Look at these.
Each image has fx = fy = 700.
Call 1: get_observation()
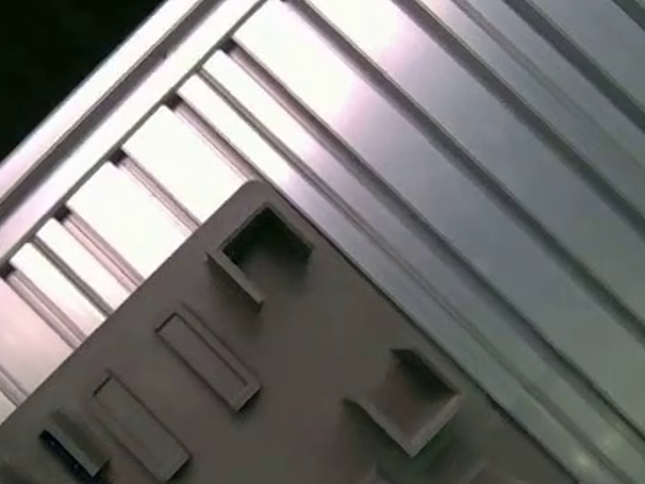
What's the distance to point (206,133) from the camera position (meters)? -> 0.355 m
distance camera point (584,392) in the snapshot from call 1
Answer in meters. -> 0.362 m
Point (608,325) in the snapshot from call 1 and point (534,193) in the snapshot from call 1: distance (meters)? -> 0.075 m
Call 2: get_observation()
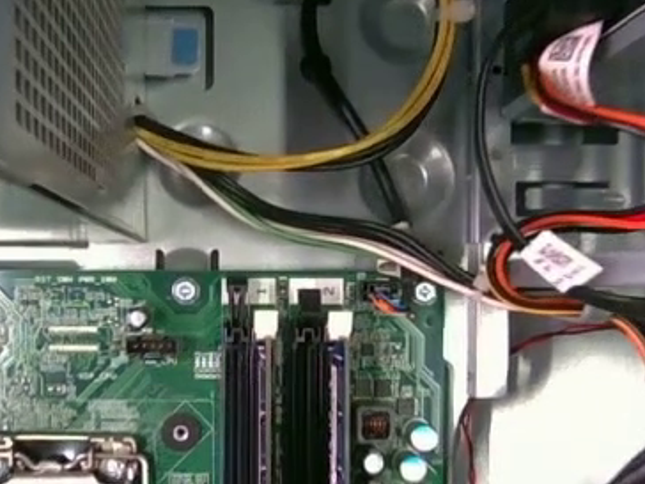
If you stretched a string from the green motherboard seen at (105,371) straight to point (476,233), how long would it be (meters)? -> 0.123 m
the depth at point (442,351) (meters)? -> 0.219 m
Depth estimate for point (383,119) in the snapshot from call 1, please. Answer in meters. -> 0.366 m
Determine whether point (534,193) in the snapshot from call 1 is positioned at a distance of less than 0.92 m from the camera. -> Yes
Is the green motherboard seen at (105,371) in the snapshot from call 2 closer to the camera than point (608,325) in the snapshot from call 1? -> Yes
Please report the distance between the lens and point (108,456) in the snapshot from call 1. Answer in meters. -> 0.317 m
